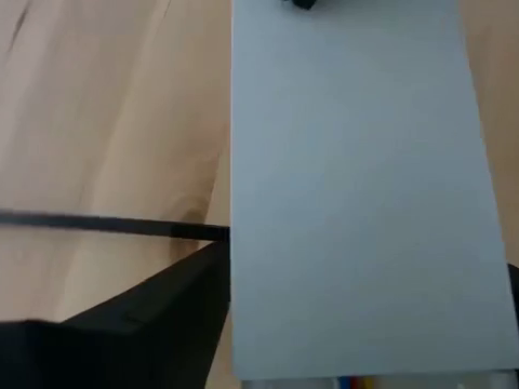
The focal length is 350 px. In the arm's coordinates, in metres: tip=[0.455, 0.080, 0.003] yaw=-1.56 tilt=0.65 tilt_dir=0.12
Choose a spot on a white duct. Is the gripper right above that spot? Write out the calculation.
White duct: at (361, 195)
Where the gripper would land: (342, 259)
Gap right in the picture ≈ 0.004 m
Gap up in the picture ≈ 0.008 m
Picture right, in the arm's axes = (cos(yaw), sin(yaw)) = (cos(-1.56), sin(-1.56)) = (0.011, -1.000)
Picture up, in the arm's axes = (-sin(yaw), cos(yaw)) = (1.000, 0.011)
Move = gap right × picture right + gap up × picture up = 0.004 × (0.011, -1.000) + 0.008 × (1.000, 0.011) = (0.008, -0.004) m
Target = tip + move = (0.455, 0.080) + (0.008, -0.004) = (0.463, 0.076) m
Distance to move = √(0.008² + (-0.004)²) = 0.009 m
Lined up (within 0.02 m)? 0.009 < 0.02, so yes
